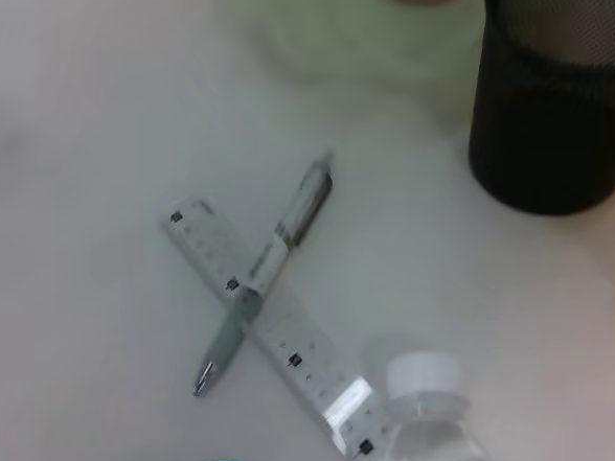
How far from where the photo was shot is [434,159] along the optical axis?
1.135 ft

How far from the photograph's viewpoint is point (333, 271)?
12.69 inches

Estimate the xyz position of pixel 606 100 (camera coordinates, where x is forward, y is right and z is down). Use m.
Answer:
(0.249, 0.116, -0.051)

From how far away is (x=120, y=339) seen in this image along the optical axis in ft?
1.052

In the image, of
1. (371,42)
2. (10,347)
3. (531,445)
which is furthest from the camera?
(371,42)

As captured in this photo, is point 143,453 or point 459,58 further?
point 459,58

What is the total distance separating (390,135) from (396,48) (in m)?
0.064

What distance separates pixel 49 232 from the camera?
1.178 ft

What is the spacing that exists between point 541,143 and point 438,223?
6.8 centimetres

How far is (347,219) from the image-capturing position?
0.336 metres

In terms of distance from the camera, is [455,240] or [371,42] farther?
[371,42]

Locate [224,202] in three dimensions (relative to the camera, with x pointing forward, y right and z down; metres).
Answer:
(0.351, -0.046, -0.016)

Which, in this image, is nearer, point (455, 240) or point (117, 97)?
point (455, 240)

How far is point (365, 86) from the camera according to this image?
377 mm

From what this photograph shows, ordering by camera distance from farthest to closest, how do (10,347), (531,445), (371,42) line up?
(371,42), (10,347), (531,445)

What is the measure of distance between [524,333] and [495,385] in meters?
0.028

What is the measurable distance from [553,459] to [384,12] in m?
0.274

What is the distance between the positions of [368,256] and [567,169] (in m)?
0.102

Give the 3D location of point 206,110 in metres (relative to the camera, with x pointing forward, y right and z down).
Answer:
(0.386, -0.061, -0.073)

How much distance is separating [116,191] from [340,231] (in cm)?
13.3

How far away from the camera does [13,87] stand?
0.420 meters

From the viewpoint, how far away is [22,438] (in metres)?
0.303

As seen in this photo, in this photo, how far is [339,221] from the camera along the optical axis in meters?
0.336
